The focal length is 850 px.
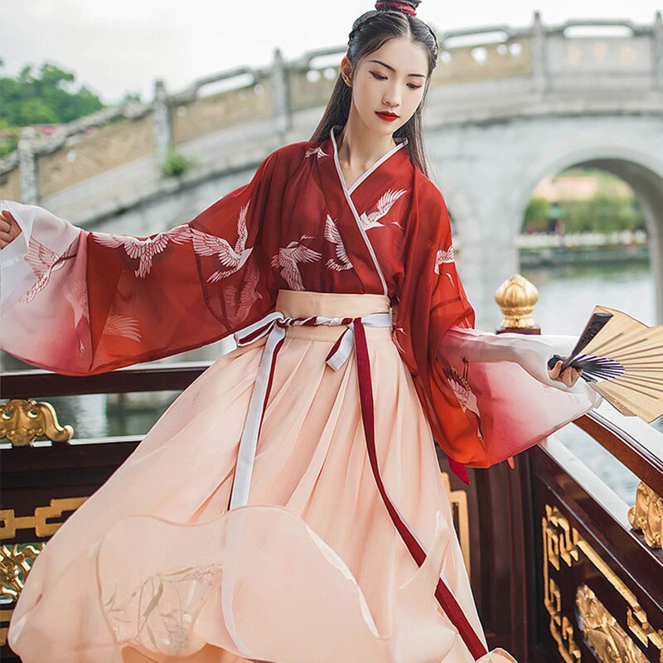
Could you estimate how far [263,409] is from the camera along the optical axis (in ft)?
4.09

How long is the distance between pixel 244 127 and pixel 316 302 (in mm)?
5650

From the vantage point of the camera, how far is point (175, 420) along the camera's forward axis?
1247mm

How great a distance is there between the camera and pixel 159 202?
268 inches

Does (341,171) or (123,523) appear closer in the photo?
(123,523)

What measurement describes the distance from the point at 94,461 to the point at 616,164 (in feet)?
22.5

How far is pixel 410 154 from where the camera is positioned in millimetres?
1380

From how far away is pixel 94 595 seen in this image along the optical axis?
3.21 ft

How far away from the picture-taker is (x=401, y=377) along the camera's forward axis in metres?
1.30

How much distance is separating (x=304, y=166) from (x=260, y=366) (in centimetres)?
32

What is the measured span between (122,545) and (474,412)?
1.85 feet

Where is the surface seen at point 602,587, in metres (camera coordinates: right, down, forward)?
(0.44, 0.41, 1.38)

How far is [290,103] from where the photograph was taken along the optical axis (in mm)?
6656

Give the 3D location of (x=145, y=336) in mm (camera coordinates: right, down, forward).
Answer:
(-309, 8, 1416)

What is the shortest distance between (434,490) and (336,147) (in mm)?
555

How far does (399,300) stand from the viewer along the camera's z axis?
4.32ft

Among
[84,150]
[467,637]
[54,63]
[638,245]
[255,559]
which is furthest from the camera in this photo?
[638,245]

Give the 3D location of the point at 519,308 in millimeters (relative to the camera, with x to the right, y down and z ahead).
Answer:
(378, -46, 1721)

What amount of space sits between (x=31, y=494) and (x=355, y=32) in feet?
3.61

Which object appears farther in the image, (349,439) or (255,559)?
(349,439)

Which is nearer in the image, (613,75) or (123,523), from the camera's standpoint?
(123,523)

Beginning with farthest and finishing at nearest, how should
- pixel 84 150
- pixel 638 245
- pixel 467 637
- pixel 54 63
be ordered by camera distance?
pixel 638 245 → pixel 54 63 → pixel 84 150 → pixel 467 637

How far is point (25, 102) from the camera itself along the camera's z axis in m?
9.55
